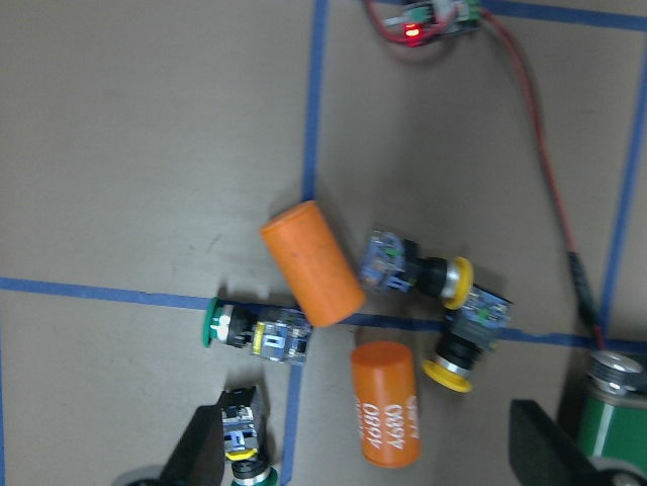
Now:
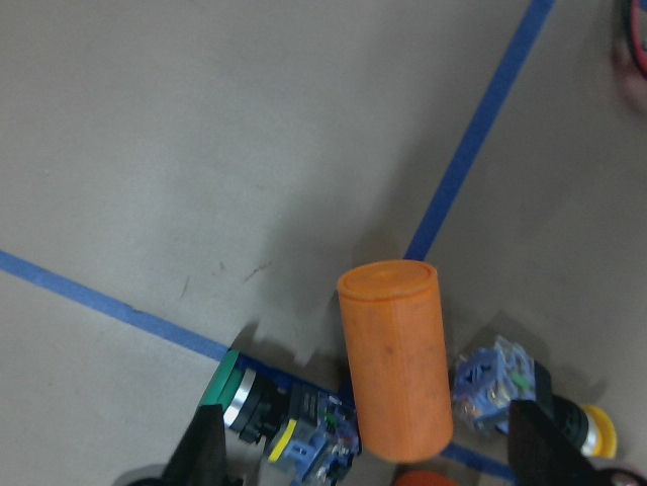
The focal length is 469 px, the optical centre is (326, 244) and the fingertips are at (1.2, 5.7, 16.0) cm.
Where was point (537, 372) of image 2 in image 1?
[406, 245]
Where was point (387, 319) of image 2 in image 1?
[286, 236]
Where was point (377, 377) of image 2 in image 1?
[295, 274]
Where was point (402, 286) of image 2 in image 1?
[290, 214]
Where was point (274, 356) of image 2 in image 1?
[245, 296]
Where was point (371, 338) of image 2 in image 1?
[282, 251]
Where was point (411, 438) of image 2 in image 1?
[331, 307]
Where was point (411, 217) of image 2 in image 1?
[295, 175]
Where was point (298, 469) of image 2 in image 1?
[276, 353]
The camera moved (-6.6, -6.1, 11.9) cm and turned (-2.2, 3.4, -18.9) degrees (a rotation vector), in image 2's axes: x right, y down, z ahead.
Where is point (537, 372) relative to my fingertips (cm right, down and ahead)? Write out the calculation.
Match in image 1: (406, 245)
Lens distortion: small
Corrected for the turn = (406, 245) rotated by (2.2, -3.4, 18.9) degrees = (376, 248)
Shift in x = 376 - 537 = -161 px
Pixels from centre = 376 - 326 = 50 px
Depth = (focal length × move right - pixels from centre × move ahead) / shift = (469 × (-6.6) - 50 × 11.9) / (-161) = (-3095.4 - 595) / (-161) = -3690.4 / (-161) = 22.9 cm
Right of the camera = (x - centre x) × depth / focal length = (537 - 326) × 22.9 / 469 = 10.3 cm
Down from the camera = (y - centre y) × depth / focal length = (372 - 244) × 22.9 / 469 = 6.2 cm
Offset = (right, down, depth) - fingertips = (10.3, 6.2, 22.9) - (1.2, 5.7, 16.0) = (9.1, 0.5, 6.9) cm
Between the fingers? no
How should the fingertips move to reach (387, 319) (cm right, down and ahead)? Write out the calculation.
Match in image 1: (286, 236)
Lens distortion: small
Corrected for the turn = (286, 236) rotated by (2.2, -3.4, 18.9) degrees = (266, 201)
Shift in x = 266 - 387 = -121 px
Pixels from centre = 266 - 326 = -60 px
Depth = (focal length × move right - pixels from centre × move ahead) / shift = (469 × (-6.6) - (-60) × 11.9) / (-121) = (-3095.4 - (-714)) / (-121) = -2381.4 / (-121) = 19.7 cm
Right of the camera = (x - centre x) × depth / focal length = (387 - 326) × 19.7 / 469 = 2.6 cm
Down from the camera = (y - centre y) × depth / focal length = (319 - 244) × 19.7 / 469 = 3.2 cm
Offset = (right, down, depth) - fingertips = (2.6, 3.2, 19.7) - (1.2, 5.7, 16.0) = (1.4, -2.5, 3.7) cm
Between the fingers? no
